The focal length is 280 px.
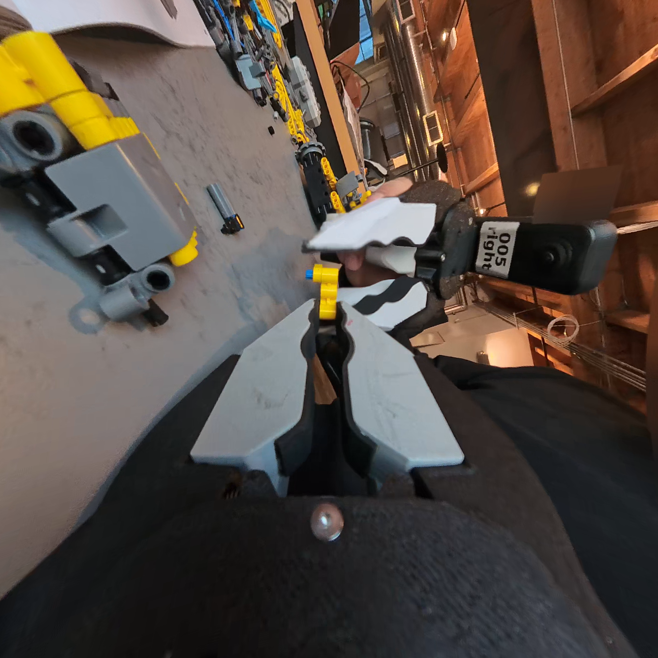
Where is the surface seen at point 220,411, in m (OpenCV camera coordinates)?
(-0.029, 0.022, 0.075)

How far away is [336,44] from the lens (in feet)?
2.851

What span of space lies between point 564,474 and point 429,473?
0.663ft

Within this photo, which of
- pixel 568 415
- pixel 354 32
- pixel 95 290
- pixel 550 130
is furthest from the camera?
pixel 550 130

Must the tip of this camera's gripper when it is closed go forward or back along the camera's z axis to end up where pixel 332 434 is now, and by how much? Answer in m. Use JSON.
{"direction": "forward", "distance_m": 0.056}

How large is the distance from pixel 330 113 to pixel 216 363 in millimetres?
792

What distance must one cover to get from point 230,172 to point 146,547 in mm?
181

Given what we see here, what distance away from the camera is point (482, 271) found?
0.225 metres

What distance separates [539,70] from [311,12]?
412.7cm

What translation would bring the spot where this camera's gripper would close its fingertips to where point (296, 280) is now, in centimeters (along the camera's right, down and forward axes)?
(-2.6, -2.5, 7.6)

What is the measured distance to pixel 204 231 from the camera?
4.86 inches

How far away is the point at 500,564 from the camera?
0.147 feet

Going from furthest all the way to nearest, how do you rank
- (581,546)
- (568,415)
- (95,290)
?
1. (568,415)
2. (581,546)
3. (95,290)

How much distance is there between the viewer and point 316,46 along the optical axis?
64.5 centimetres

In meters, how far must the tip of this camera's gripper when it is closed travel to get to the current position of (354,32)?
1.310

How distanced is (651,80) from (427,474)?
4.426 metres

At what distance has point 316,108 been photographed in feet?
1.715

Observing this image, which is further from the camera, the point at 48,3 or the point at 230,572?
the point at 48,3

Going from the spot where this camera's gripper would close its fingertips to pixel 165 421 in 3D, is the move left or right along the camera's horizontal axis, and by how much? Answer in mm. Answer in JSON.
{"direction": "left", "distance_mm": 42}

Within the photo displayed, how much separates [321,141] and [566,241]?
2.451 ft

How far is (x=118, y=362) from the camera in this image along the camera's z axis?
2.79 inches

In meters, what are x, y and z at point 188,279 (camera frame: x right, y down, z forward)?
(-0.053, -0.019, 0.104)

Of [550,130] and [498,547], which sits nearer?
[498,547]

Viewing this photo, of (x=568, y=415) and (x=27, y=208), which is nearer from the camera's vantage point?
(x=27, y=208)

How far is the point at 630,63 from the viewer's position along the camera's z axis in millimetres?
2626

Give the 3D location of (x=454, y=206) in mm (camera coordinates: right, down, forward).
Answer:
(87, -85, 191)

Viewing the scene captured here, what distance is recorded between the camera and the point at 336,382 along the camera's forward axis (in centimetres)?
42.4
